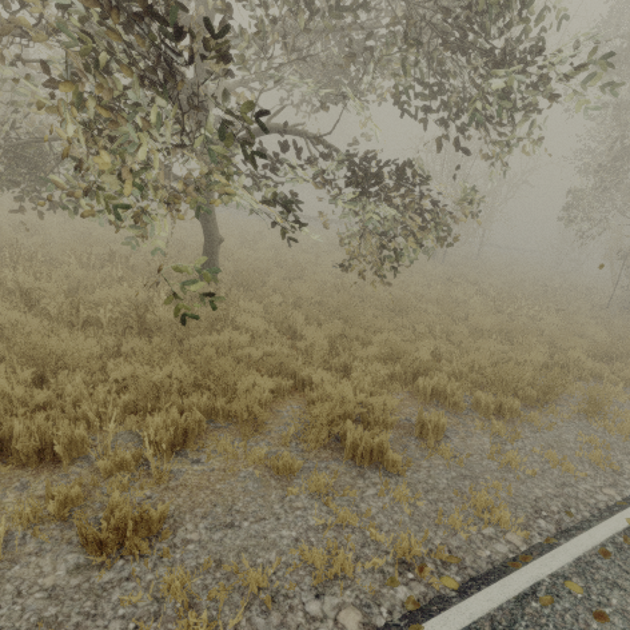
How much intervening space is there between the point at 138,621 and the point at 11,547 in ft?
3.98

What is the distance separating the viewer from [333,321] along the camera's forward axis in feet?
33.4

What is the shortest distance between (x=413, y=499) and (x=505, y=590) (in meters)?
1.27

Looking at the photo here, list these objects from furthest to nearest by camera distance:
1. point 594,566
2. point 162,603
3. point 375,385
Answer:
point 375,385
point 594,566
point 162,603

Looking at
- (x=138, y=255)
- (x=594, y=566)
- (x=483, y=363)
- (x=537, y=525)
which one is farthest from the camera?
(x=138, y=255)

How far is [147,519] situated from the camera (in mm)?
3449

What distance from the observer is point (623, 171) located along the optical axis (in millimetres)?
15965

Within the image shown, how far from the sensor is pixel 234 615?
9.52 ft

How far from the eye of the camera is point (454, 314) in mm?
12733

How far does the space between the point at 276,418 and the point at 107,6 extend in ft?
14.3

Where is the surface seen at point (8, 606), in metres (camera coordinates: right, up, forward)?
(-1.99, -1.93, 2.85)

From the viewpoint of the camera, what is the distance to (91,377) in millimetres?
5790

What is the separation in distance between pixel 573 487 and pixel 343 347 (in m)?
4.23

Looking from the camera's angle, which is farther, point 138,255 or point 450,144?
point 450,144

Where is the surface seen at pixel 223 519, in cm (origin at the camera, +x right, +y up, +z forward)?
(-81, -186, 378)

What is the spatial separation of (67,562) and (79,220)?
607 inches

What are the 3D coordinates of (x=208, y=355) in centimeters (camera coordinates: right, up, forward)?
(-144, -60, 612)

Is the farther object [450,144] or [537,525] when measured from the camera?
[450,144]

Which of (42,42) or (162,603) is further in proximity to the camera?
(42,42)

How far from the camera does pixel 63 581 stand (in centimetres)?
306

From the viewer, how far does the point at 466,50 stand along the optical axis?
6.81 meters

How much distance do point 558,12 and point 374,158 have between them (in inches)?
144

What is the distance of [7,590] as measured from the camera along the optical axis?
2.96m
